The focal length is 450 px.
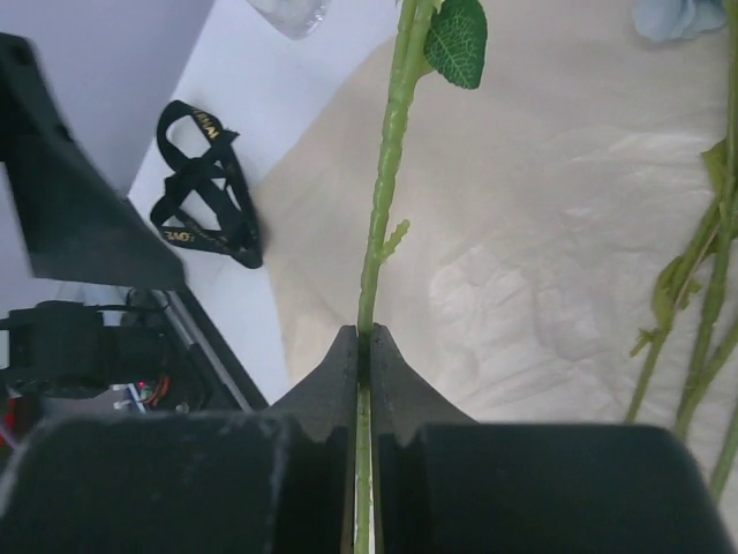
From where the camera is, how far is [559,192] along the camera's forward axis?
27.7 centimetres

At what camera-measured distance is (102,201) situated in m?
0.181

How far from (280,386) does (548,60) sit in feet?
1.079

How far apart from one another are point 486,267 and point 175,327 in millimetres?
369

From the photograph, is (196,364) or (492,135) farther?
(196,364)

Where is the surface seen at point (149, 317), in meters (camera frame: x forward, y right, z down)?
(0.525, -0.259, 0.041)

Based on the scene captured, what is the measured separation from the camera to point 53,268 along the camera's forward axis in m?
0.195

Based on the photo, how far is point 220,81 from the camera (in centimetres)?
52.1

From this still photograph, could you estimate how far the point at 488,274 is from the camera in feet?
0.974

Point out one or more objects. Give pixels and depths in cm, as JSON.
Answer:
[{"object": "black ribbon", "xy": [185, 238], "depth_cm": 50.8}]

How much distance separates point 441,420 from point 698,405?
0.219m

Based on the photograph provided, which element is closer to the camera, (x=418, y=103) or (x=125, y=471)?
(x=125, y=471)

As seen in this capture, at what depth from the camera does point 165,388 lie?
494 millimetres

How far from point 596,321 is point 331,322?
7.90 inches

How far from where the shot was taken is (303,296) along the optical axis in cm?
39.7

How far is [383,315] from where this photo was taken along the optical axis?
1.127 ft

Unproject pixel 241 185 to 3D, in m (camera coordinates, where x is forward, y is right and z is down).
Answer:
(0.458, -0.132, -0.100)

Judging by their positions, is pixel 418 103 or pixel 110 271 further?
pixel 418 103
